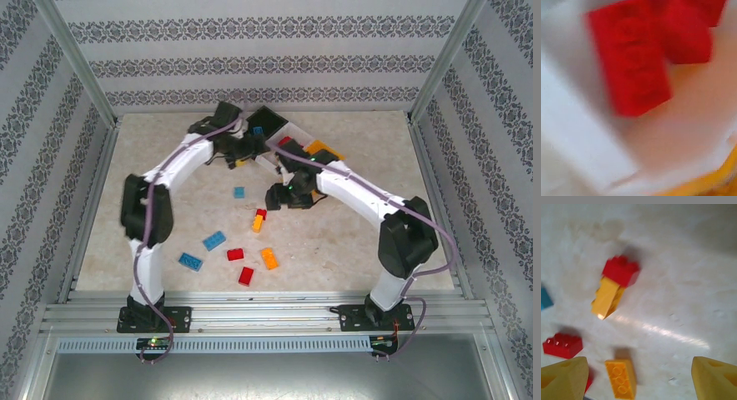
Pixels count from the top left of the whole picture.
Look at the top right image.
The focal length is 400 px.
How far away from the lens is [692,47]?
24.9cm

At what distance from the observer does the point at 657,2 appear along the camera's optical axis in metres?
0.240

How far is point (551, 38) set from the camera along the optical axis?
225 millimetres

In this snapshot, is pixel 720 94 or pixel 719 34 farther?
pixel 719 34

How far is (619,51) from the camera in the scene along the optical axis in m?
0.226

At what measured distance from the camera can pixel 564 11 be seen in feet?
0.754

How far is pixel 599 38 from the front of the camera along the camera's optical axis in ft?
0.741

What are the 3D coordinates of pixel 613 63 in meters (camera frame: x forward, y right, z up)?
(0.226, -0.014, 0.019)

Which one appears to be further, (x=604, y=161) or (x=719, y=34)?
(x=719, y=34)

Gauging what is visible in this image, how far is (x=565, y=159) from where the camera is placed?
0.233m

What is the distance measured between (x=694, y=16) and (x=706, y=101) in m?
0.054

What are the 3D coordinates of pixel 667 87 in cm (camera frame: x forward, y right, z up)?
(24.4, 1.7, 0.6)

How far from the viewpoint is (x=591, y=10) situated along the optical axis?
0.737 ft

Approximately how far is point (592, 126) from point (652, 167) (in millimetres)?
40

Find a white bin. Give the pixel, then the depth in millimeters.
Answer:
(557,110), 187 millimeters

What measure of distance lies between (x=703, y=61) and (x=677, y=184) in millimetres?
87

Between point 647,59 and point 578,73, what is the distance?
4.1 centimetres

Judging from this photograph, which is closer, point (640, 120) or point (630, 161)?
point (630, 161)
